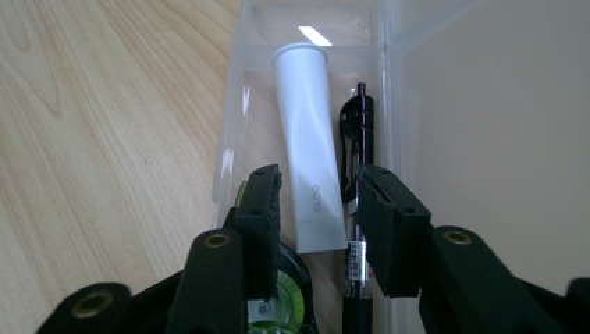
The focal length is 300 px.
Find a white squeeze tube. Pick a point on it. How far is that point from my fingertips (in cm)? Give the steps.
Where the fingertips would meet: pixel (318, 184), depth: about 11.2 cm
White squeeze tube: pixel (299, 60), depth: about 12.9 cm
Ahead = object depth - fingertip depth = 12.9 - 11.2 = 1.7 cm
Right of the fingertips: about -0.7 cm
Down from the fingertips: about -5.2 cm
Total distance = sqrt(ahead^2 + right^2 + down^2) = sqrt(1.7^2 + (-0.7)^2 + (-5.2)^2) = 5.5 cm
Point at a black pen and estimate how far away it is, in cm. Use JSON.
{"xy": [356, 116], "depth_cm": 14.2}
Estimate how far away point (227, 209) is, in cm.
14.2
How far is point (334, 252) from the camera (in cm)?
13.4
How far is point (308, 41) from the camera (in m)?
0.162
